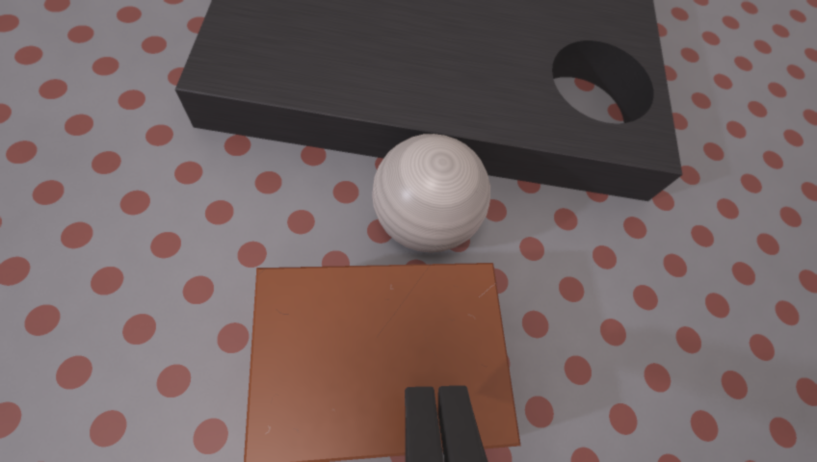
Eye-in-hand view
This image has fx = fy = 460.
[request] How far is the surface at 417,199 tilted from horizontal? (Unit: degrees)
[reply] 39
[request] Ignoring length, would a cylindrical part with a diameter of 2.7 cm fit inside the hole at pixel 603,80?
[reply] yes
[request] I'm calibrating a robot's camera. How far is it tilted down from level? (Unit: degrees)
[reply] 65
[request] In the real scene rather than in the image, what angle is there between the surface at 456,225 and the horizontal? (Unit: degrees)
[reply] 61
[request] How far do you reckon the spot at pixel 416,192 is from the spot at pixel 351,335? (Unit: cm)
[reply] 4.9
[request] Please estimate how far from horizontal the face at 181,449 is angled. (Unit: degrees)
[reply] 0
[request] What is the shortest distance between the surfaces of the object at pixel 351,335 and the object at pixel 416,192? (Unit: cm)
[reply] 0.8
